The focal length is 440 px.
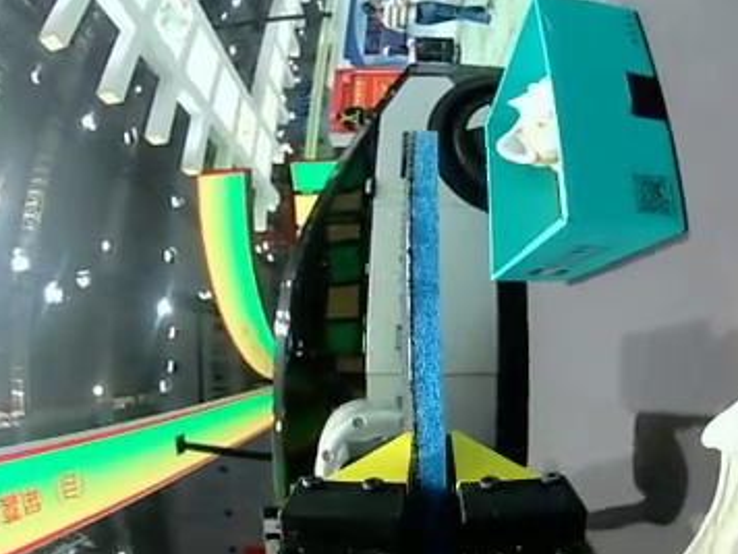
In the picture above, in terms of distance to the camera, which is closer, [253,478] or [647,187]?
[647,187]

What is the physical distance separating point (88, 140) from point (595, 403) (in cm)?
664.6

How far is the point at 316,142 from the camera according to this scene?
7.353m

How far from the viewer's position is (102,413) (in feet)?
17.694

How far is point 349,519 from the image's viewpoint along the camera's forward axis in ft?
0.246

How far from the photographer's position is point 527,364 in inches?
102.89

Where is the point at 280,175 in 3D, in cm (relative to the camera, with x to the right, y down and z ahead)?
(-152.5, -171.2, 726.2)

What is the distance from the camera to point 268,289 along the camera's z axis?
6.948 meters

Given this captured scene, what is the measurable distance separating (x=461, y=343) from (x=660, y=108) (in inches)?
93.19

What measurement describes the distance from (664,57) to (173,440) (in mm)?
7379

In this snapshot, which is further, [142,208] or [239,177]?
[239,177]

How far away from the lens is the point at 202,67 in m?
6.766

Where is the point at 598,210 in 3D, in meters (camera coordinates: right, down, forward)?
(0.210, -0.063, 0.365)

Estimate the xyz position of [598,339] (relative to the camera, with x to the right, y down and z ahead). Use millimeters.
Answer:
(335, 93, 581)

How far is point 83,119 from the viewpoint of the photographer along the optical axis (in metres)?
4.960

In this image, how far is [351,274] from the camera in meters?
2.893

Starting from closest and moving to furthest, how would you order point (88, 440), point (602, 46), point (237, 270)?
point (602, 46), point (88, 440), point (237, 270)

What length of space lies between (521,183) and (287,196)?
6.602 meters

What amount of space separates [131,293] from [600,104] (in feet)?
22.799

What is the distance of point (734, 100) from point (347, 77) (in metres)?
7.668

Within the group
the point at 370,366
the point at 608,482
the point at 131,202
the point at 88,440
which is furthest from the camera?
the point at 131,202

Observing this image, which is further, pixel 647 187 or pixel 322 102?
pixel 322 102

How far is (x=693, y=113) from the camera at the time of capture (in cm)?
32.5
